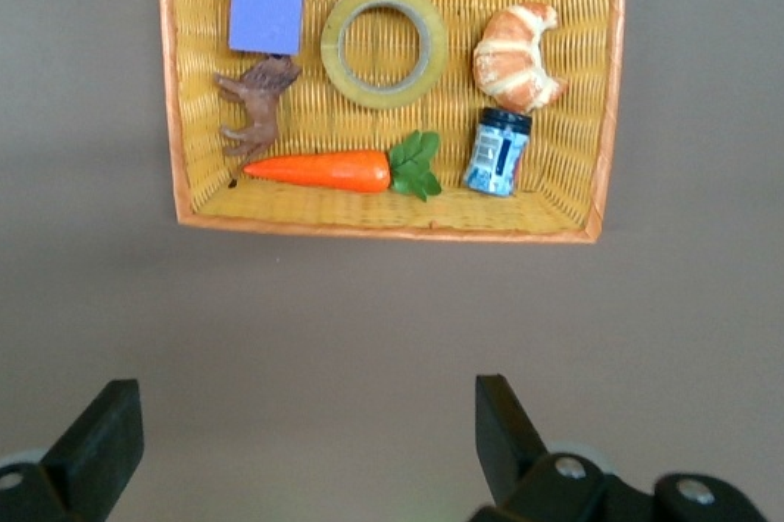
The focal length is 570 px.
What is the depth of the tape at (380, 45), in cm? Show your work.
Actual size: about 11.3 cm
Edges: (321, 45), (447, 45)
Size in the image = 447 - 321 = 126 px
Distance from the camera = focal length * actual size / size in the image = 570 * 11.3 / 126 = 51.1 cm
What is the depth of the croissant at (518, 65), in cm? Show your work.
Actual size: about 9.4 cm
Edges: (510, 8), (525, 111)
Size in the image = sqrt((525 - 510)^2 + (111 - 8)^2) = 104 px
Distance from the camera = focal length * actual size / size in the image = 570 * 9.4 / 104 = 51.5 cm
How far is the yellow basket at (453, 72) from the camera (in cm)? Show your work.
Actual size: about 39.7 cm
Edges: (165, 62), (618, 78)
Size in the image = sqrt((618 - 165)^2 + (78 - 62)^2) = 453 px
Distance from the camera = focal length * actual size / size in the image = 570 * 39.7 / 453 = 50.0 cm
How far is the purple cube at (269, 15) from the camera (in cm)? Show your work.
Actual size: about 5.9 cm
Edges: (231, 12), (300, 18)
Size in the image = sqrt((300 - 231)^2 + (18 - 12)^2) = 69 px
Distance from the camera = focal length * actual size / size in the image = 570 * 5.9 / 69 = 48.7 cm
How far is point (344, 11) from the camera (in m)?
0.50
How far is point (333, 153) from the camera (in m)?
0.56
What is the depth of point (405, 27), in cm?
54.9
